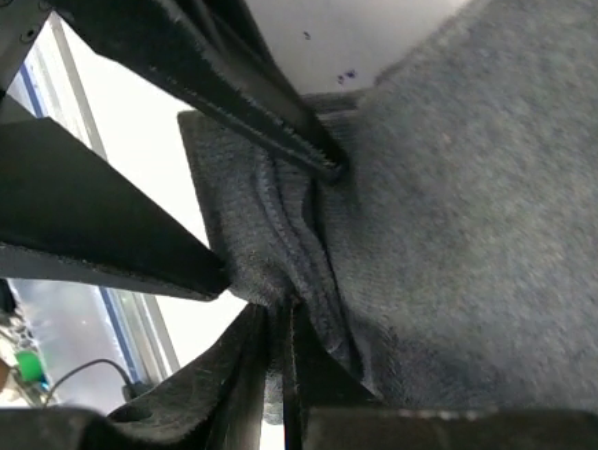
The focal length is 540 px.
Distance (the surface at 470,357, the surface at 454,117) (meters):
0.05
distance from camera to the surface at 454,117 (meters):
0.11
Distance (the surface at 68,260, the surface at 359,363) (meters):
0.08
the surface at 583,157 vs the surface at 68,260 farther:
surface at 68,260
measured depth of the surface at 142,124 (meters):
0.23
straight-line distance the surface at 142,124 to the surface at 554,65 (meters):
0.18
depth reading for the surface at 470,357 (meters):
0.12
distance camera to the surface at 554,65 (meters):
0.09
